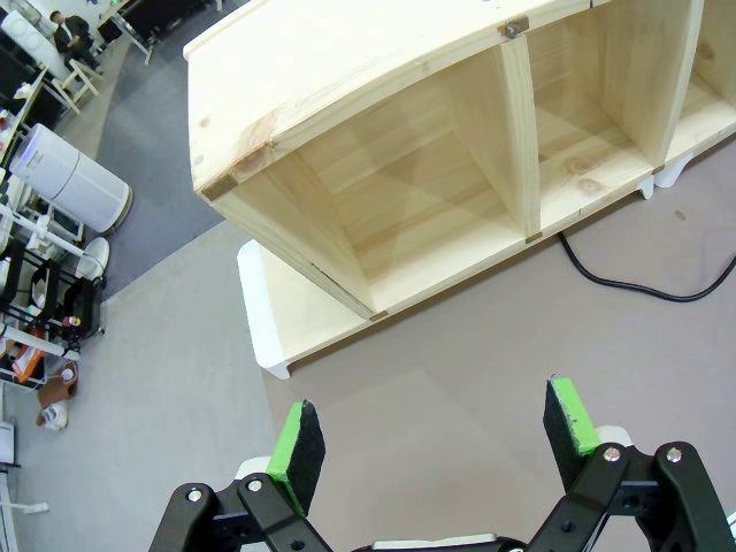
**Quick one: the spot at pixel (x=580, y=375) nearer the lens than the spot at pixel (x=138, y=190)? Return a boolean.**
true

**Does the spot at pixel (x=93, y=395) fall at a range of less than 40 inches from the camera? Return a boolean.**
false

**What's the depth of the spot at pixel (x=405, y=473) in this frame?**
17.4 inches

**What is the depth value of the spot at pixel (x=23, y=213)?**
74.5 inches

